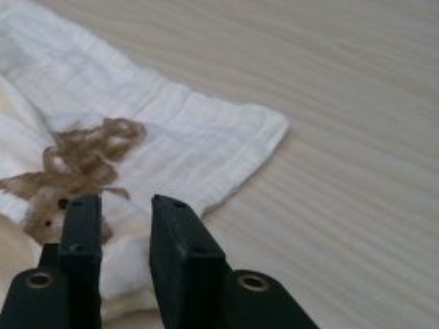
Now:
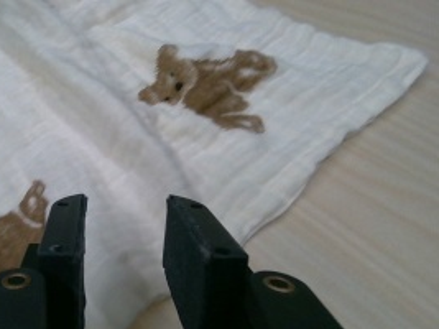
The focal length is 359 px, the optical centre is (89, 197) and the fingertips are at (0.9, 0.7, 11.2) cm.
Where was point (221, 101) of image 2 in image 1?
[90, 172]
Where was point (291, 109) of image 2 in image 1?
[159, 180]
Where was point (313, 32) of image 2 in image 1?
[188, 92]
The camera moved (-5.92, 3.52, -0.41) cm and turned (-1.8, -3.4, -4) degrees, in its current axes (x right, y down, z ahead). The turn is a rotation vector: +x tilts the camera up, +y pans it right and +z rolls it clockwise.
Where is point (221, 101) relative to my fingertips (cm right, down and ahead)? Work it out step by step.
Same point in image 1: (90, 172)
Lens distortion: small
Corrected for the turn = (90, 172) rotated by (1.8, 3.4, 4) degrees = (113, 161)
Shift in x = 113 - 221 = -108 px
Pixels from centre = 113 - 89 = 24 px
Depth = (focal length * move right - pixels from centre * move ahead) / shift = (359 * (-5.92) - 24 * (-0.41)) / (-108) = (-2125.28 - (-9.84)) / (-108) = -2115.44 / (-108) = 19.6 cm
Right of the camera = (x - centre x) * depth / focal length = (221 - 89) * 19.6 / 359 = 7.2 cm
Down from the camera = (y - centre y) * depth / focal length = (101 - 197) * 19.6 / 359 = -5.2 cm
From the fingertips = (right, down, depth) - fingertips = (7.2, -5.2, 19.6) - (0.9, 0.7, 11.2) = (6.3, -5.9, 8.4) cm
If I closed now, would that point be between the fingertips? no
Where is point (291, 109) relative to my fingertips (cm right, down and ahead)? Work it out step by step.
Same point in image 1: (159, 180)
Lens distortion: small
Corrected for the turn = (159, 180) rotated by (1.8, 3.4, 4) degrees = (183, 174)
Shift in x = 183 - 291 = -108 px
Pixels from centre = 183 - 89 = 94 px
Depth = (focal length * move right - pixels from centre * move ahead) / shift = (359 * (-5.92) - 94 * (-0.41)) / (-108) = (-2125.28 - (-38.54)) / (-108) = -2086.74 / (-108) = 19.3 cm
Right of the camera = (x - centre x) * depth / focal length = (291 - 89) * 19.3 / 359 = 10.9 cm
Down from the camera = (y - centre y) * depth / focal length = (109 - 197) * 19.3 / 359 = -4.7 cm
From the fingertips = (right, down, depth) - fingertips = (10.9, -4.7, 19.3) - (0.9, 0.7, 11.2) = (10.0, -5.4, 8.1) cm
If I closed now, would that point be between the fingertips? no
